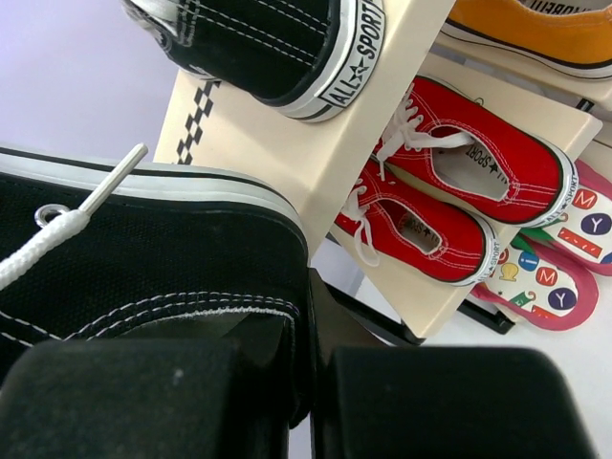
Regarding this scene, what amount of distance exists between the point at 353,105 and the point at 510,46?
20.3cm

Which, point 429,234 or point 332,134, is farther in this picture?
point 429,234

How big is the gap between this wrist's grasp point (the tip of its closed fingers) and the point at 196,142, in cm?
20.1

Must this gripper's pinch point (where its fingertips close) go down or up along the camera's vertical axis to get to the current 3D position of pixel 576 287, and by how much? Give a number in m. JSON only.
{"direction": "down", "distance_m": 0.042}

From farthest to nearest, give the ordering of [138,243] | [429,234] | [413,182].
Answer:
[413,182] → [429,234] → [138,243]

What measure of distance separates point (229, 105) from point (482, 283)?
384 mm

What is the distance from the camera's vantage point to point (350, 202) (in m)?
0.343

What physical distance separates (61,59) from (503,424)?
0.461 meters

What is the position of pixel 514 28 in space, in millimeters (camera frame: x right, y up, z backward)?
(148, 144, -263)

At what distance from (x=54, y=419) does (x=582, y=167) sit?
52.0 cm

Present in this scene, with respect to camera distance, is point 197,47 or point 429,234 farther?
point 429,234

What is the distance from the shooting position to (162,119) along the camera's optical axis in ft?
1.418

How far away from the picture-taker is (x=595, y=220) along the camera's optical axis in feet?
1.284

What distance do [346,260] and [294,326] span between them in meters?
0.618

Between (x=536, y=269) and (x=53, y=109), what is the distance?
0.556 metres

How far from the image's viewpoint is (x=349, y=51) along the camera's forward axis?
13.5 cm

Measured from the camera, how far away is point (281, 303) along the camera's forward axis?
0.343ft

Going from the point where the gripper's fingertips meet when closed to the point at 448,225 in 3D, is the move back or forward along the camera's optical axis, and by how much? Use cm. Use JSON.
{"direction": "forward", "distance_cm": 13.1}

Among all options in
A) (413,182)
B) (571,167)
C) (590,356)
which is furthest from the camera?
(590,356)

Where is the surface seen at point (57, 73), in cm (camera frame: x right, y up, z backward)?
(-24.8, 15.8, -36.9)

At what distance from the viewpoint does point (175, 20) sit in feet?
0.389

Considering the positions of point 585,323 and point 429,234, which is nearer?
point 429,234

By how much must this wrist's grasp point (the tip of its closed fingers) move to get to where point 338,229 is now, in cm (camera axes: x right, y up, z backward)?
(4.0, 2.0, -28.2)

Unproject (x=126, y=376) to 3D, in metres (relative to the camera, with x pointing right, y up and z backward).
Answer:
(-0.016, -0.013, -0.033)

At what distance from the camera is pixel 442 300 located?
337 mm

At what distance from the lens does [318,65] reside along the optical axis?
0.135 meters

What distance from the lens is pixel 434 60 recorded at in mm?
366
